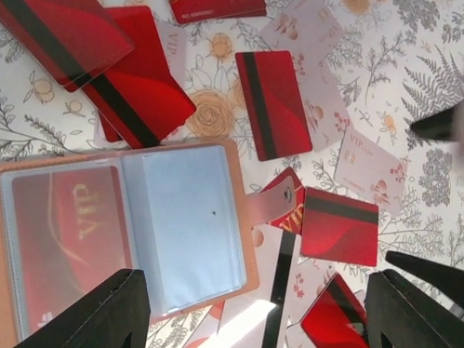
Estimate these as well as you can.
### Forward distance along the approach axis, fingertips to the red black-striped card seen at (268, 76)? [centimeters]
About 24.1 centimeters

